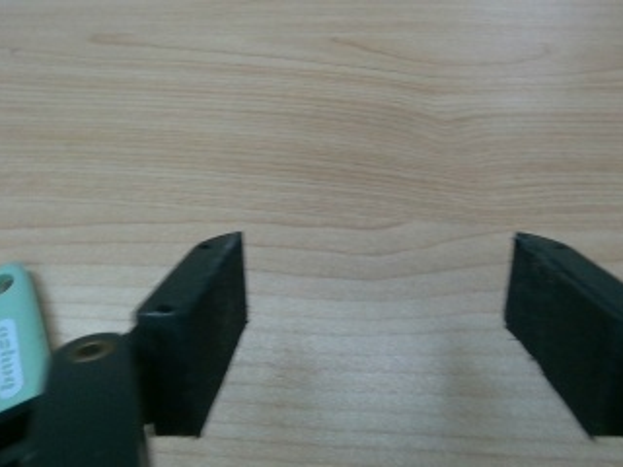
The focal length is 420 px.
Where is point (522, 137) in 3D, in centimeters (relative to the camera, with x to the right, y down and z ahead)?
(8.3, -3.8, 15.9)

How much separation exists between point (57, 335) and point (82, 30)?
0.507 ft

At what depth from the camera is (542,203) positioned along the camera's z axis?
0.145m

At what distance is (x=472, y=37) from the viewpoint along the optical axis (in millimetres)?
188

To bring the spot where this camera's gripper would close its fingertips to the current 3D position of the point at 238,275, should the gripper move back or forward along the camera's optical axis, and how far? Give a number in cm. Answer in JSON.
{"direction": "back", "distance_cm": 2.0}

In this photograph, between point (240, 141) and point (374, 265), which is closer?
point (374, 265)

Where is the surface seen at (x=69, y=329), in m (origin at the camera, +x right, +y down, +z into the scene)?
(-0.077, 0.031, 0.141)

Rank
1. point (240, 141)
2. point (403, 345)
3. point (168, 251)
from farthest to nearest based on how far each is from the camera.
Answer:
1. point (240, 141)
2. point (168, 251)
3. point (403, 345)

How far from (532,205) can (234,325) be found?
11.4cm

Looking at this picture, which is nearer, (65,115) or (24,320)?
(24,320)

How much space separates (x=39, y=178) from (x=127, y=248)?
5.3 cm

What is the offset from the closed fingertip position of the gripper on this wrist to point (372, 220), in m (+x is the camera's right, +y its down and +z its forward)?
(0.005, -0.011, 0.037)

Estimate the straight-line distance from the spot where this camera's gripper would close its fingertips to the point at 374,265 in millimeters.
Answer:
30

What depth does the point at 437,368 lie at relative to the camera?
123 mm

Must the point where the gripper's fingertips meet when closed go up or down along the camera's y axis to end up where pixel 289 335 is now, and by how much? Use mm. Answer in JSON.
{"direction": "down", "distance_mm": 25}

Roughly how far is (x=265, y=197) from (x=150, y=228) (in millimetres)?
42

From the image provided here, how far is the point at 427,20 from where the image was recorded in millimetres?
196

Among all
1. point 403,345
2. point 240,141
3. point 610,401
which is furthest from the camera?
point 240,141

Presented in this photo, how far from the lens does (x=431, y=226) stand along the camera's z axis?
0.476 ft

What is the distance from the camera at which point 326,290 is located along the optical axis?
0.138m

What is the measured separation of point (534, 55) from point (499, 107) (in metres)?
0.037

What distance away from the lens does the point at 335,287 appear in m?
0.138

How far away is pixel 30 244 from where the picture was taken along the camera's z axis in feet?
0.517

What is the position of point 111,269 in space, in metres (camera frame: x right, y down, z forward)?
(-0.068, 0.012, 0.149)

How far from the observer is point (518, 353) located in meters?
0.122

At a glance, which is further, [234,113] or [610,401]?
[234,113]

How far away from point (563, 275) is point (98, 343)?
0.262 ft
